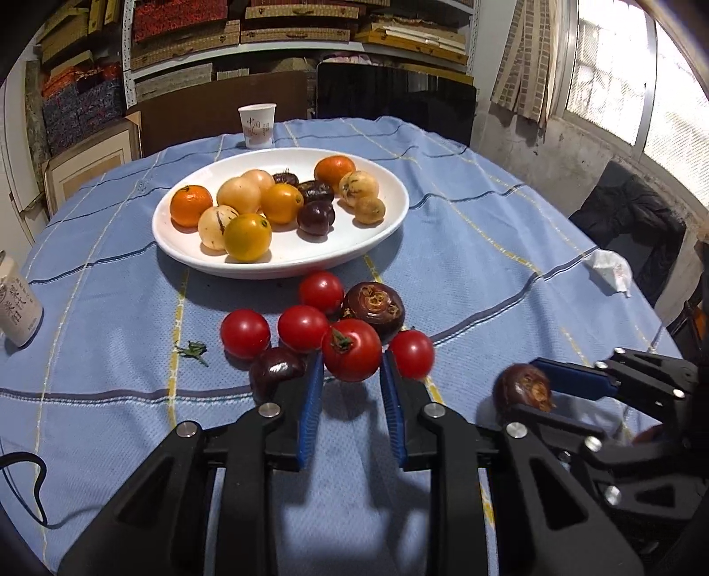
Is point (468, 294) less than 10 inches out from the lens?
Yes.

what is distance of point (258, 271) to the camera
6.5 inches.

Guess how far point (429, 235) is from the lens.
10.4 inches.

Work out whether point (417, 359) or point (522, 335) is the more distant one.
Point (522, 335).

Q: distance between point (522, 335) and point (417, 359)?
4.3 inches.

